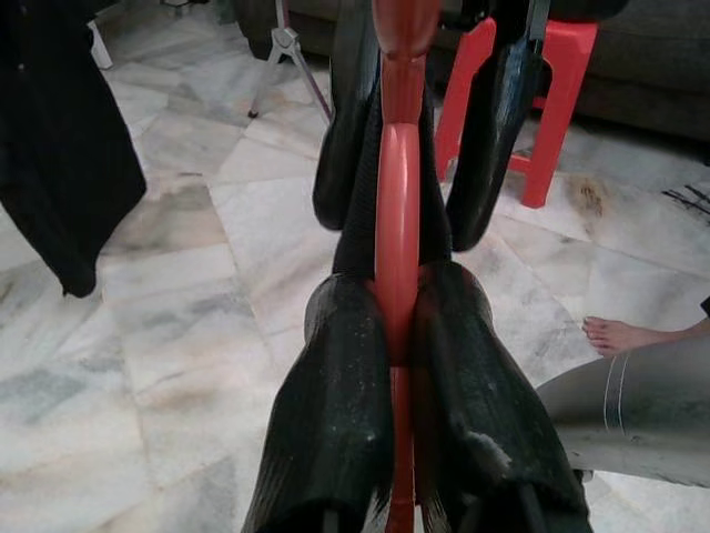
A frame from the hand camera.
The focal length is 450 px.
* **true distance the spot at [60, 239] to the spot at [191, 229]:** 11.6 in
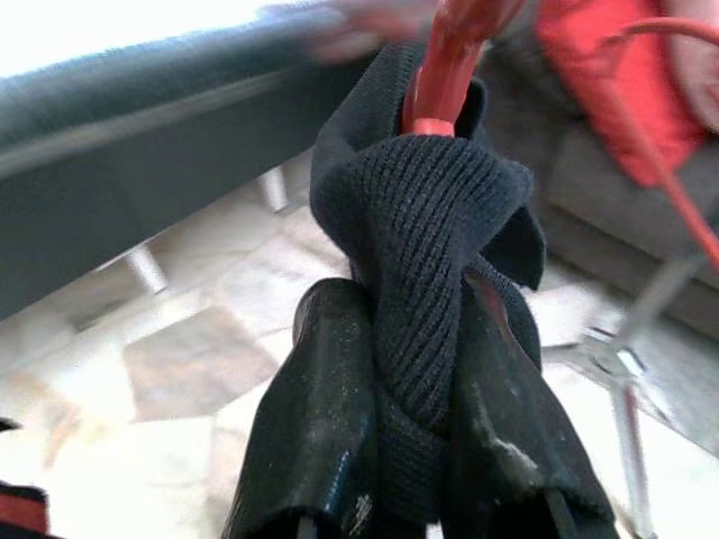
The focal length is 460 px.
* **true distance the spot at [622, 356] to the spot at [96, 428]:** 35.3 in
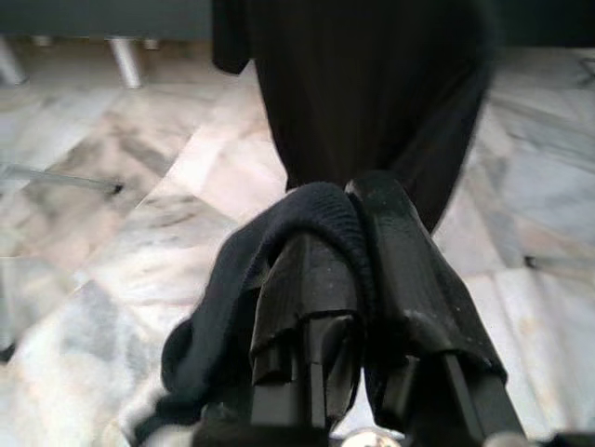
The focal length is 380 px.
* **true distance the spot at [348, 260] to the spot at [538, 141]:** 50.9 in
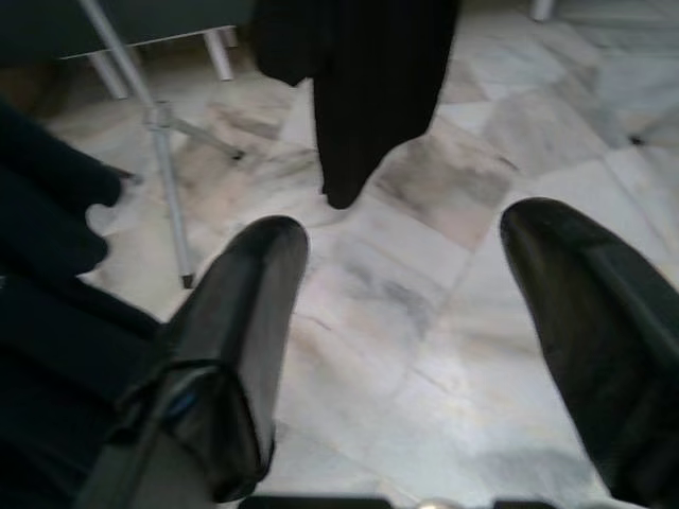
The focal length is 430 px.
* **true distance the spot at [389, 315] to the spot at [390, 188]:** 13.2 in
